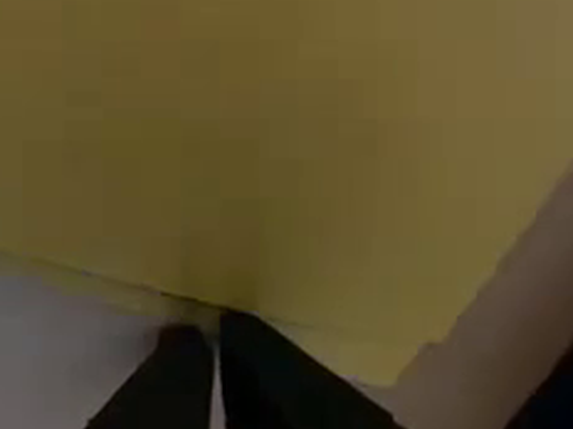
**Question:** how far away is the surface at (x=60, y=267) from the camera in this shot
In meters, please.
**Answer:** The surface at (x=60, y=267) sits about 0.10 m away.

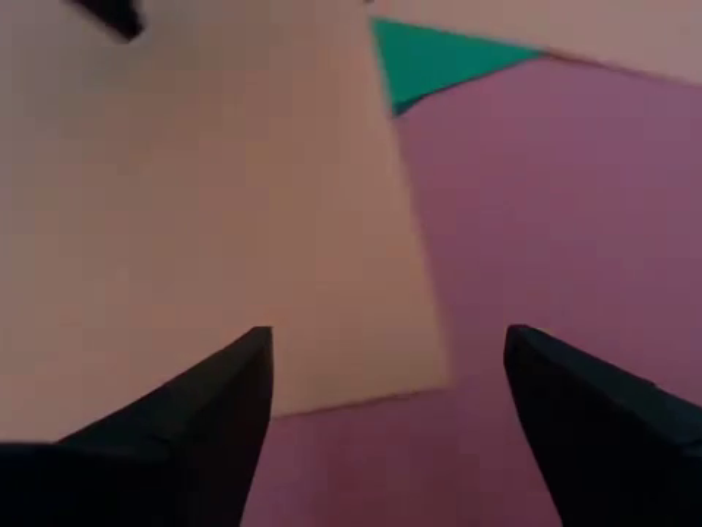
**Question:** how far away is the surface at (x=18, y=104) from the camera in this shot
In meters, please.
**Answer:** The surface at (x=18, y=104) sits about 0.22 m away.

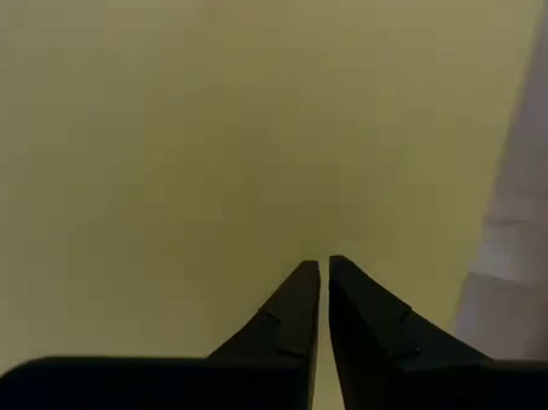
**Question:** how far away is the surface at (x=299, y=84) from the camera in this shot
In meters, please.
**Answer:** The surface at (x=299, y=84) sits about 0.10 m away.

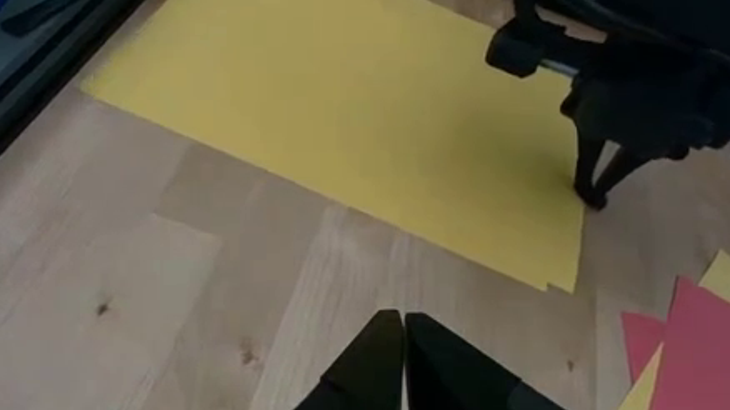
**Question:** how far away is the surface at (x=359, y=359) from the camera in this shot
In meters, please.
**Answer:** The surface at (x=359, y=359) sits about 0.08 m away.

